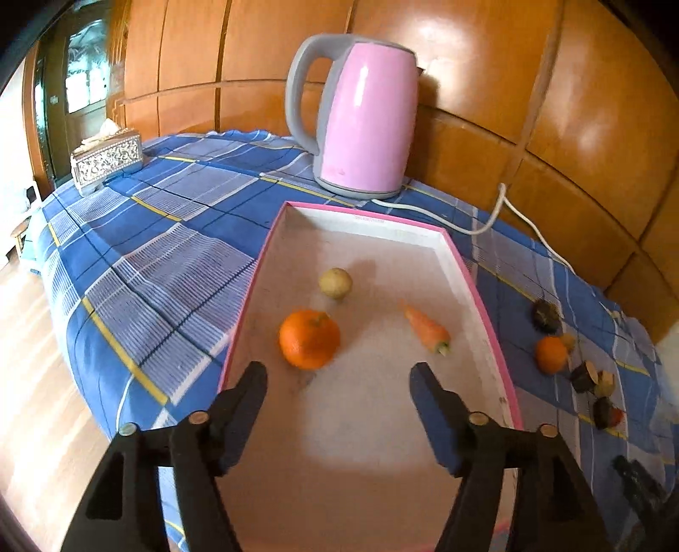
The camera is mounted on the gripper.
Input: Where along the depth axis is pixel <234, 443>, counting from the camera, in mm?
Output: Roughly 65 mm from the viewpoint.
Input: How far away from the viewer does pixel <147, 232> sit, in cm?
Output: Pixel <147, 232> sits about 25.2 cm away.
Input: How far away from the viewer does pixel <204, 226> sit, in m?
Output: I'd say 0.273 m.
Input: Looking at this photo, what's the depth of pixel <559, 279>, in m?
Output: Maybe 0.338 m.
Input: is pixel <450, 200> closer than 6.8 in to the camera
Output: no
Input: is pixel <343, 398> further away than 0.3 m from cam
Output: no
